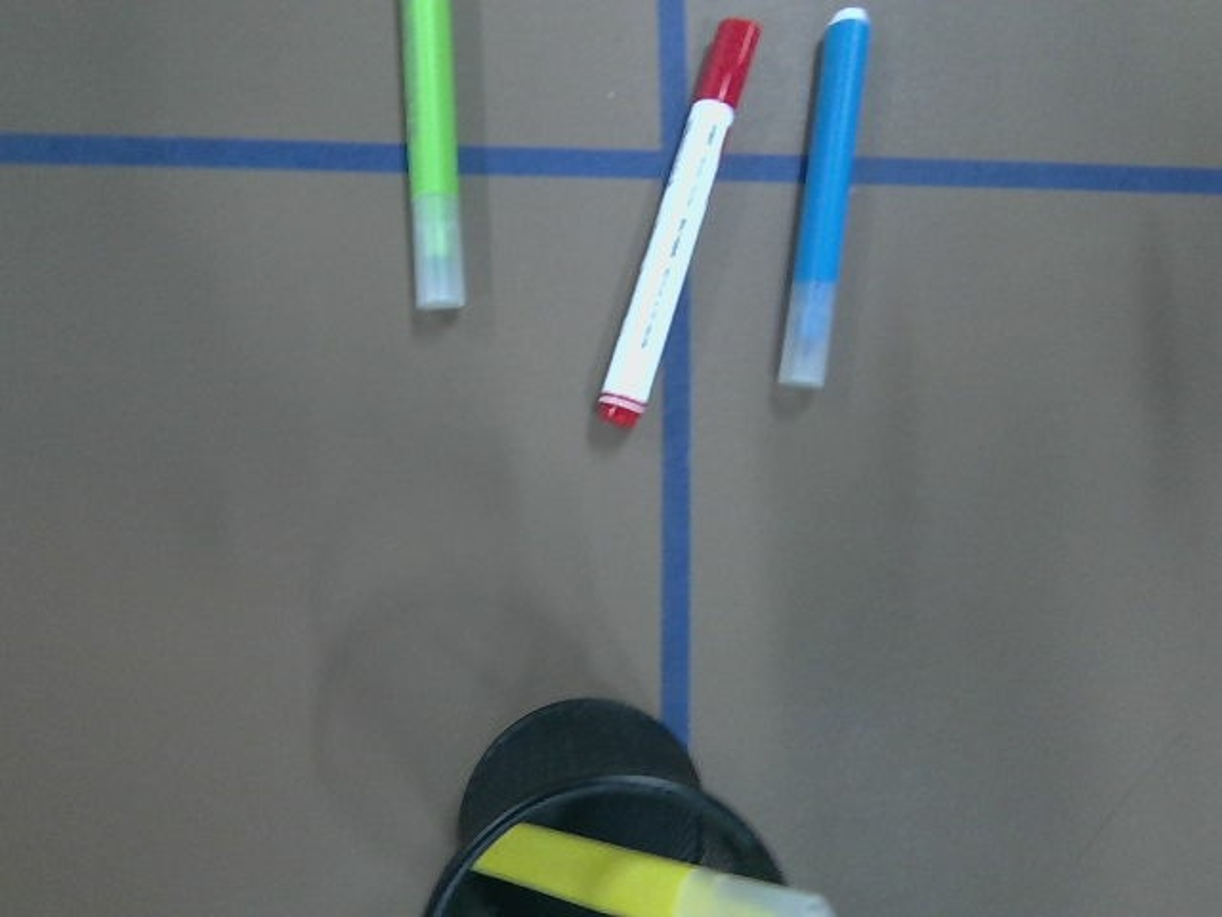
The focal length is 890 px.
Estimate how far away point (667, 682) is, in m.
0.293
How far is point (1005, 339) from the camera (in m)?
0.316
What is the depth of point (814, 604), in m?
0.300
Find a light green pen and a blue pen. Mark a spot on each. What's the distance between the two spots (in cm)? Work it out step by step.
Light green pen: pixel (426, 247), depth ≈ 28.8 cm
Blue pen: pixel (846, 42), depth ≈ 30.2 cm
Offset in the image plane ≈ 15.8 cm
Depth offset = 30.2 - 28.8 = 1.4 cm
Straight-line distance = √(offset in the image plane² + depth offset²) = √(15.8² + 1.4²) = 15.9 cm
